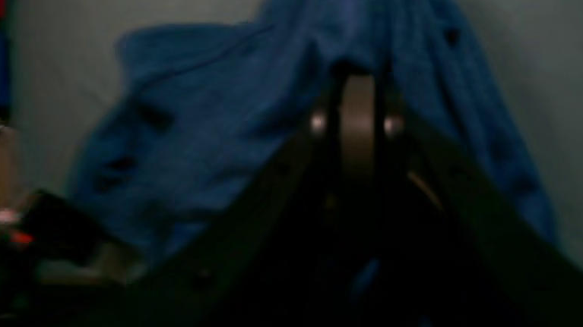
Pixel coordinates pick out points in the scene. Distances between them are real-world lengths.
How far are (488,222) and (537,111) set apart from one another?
6.3 centimetres

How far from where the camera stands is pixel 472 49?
0.370ft

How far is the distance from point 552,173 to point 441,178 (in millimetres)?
55

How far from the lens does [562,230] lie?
10.9cm

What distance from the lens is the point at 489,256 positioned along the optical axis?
0.059 m

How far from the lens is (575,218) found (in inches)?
4.18

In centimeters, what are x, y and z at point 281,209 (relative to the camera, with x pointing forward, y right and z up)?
(7.4, -0.1, -0.8)

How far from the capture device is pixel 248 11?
0.218m

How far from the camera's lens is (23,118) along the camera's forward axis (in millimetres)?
668

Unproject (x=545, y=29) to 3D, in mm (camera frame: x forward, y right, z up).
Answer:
(107, 73, 39)

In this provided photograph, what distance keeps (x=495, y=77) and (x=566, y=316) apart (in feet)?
0.266

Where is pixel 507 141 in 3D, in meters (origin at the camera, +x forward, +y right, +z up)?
(0.108, 0.060, 0.006)

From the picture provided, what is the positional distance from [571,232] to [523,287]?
0.071m

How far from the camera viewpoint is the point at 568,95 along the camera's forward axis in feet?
0.342

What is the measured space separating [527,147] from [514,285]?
0.069 m

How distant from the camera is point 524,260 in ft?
0.189

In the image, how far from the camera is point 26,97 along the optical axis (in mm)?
645
